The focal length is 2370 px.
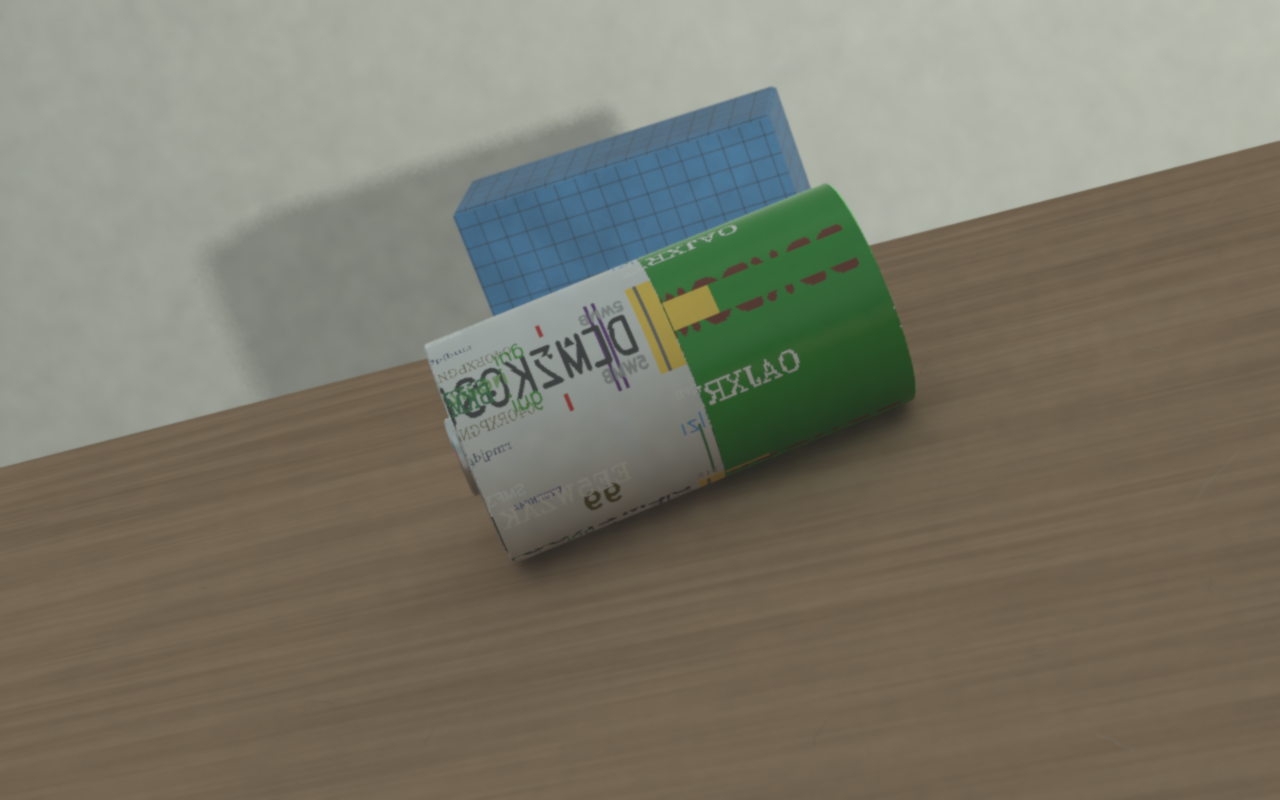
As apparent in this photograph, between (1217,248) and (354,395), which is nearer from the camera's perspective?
(1217,248)

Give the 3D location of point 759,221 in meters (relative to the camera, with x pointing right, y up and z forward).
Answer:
(0.016, 0.024, 0.325)

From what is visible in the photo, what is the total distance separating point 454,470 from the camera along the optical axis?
1.232ft

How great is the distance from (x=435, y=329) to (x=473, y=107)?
33.7cm

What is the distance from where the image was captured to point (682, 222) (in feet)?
7.663

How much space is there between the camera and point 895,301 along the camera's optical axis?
37.5 cm

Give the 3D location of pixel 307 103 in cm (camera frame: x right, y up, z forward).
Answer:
(-44.7, 39.9, 319.1)

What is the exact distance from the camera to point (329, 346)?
3.350 metres

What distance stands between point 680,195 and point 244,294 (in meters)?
1.185

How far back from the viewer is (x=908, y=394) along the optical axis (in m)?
0.328

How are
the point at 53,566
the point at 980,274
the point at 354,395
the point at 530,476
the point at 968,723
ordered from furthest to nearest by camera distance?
the point at 354,395, the point at 53,566, the point at 980,274, the point at 530,476, the point at 968,723

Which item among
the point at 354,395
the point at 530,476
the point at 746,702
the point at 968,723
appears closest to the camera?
the point at 968,723

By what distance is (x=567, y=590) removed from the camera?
31.9 cm

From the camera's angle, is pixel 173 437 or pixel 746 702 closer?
pixel 746 702

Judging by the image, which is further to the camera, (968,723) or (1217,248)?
(1217,248)

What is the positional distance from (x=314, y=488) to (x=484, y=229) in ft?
6.506

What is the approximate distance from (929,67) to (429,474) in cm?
264.2

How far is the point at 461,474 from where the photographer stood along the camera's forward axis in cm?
37.3

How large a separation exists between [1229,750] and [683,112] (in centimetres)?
286.1

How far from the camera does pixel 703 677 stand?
28.3 cm

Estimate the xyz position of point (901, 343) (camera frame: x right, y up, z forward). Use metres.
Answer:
(0.035, 0.008, 0.319)

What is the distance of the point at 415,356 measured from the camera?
3322 mm
